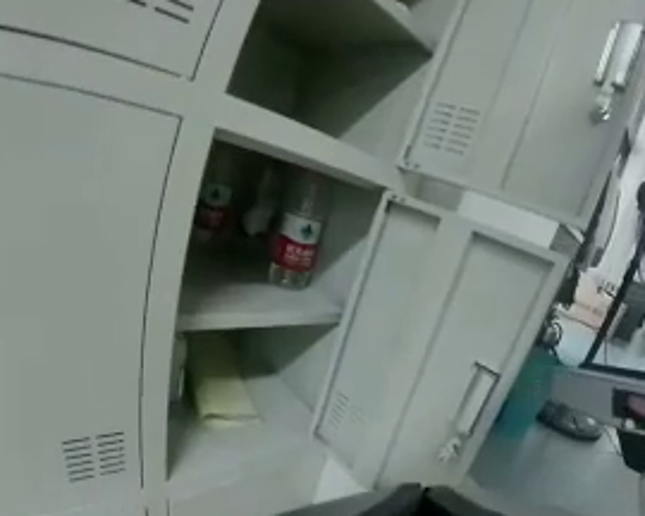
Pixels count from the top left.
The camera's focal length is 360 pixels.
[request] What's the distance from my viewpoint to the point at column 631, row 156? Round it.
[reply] 390cm
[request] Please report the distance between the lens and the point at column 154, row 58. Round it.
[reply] 28cm
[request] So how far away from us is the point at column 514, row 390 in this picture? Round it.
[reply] 111cm
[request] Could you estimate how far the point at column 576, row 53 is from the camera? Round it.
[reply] 34cm
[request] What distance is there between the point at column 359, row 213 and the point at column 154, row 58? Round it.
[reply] 38cm
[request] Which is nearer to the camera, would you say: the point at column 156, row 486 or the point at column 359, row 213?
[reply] the point at column 156, row 486
